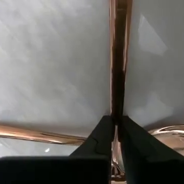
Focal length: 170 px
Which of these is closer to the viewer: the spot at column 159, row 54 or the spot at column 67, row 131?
The spot at column 159, row 54
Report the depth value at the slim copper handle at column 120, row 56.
8.9 centimetres
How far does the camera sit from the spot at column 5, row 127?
11.5 centimetres
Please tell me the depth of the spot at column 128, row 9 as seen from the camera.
8.0 centimetres
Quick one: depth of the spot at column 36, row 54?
9.4 centimetres
